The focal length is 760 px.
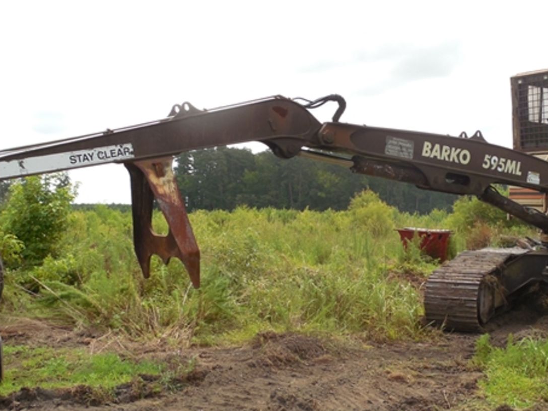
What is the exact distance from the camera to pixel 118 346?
25.0ft

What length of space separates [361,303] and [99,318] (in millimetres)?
3036

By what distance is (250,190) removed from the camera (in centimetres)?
4785

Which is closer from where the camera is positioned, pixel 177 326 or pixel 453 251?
pixel 177 326

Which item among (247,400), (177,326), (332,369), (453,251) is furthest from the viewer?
(453,251)

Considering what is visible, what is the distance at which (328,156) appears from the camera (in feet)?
23.2

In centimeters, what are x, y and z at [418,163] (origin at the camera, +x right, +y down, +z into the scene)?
(145, -42, 754)

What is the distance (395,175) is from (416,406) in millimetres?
2774

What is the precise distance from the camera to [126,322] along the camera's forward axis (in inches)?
332

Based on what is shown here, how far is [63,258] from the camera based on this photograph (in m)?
10.9

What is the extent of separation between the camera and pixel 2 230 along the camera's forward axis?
1118 cm

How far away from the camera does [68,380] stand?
248 inches

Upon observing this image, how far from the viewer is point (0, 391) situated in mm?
5764

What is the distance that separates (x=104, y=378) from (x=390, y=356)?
280 cm

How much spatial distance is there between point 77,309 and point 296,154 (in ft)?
13.0

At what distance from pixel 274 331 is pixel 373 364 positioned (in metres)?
1.43

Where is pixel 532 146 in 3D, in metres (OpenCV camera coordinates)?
(3.16, -0.73, 9.08)

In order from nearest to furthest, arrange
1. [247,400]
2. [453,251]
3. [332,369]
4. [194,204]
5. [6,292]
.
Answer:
[247,400] → [332,369] → [6,292] → [453,251] → [194,204]

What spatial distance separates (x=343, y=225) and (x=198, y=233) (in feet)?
23.5

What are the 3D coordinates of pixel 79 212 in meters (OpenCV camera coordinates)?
(-3.80, 0.15, 15.35)

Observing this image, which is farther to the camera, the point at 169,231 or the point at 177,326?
the point at 177,326

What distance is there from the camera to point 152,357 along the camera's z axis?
7.11m

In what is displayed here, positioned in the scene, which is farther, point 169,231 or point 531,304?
point 531,304
